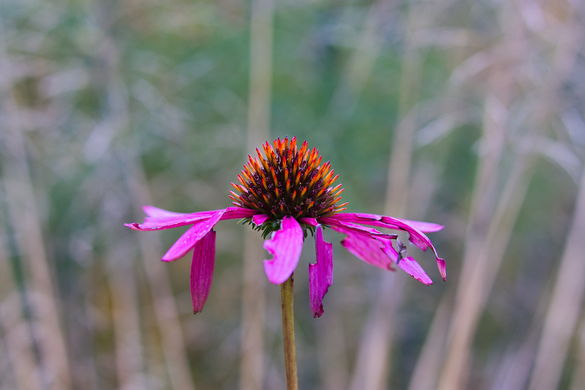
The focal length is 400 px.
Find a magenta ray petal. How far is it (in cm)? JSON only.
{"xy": [394, 224], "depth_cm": 10.4}
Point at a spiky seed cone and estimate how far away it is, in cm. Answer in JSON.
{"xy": [288, 182], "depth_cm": 11.4}
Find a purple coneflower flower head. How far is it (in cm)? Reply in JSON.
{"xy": [289, 221], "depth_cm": 10.0}
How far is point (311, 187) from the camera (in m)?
0.121
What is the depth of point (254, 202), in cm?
11.6
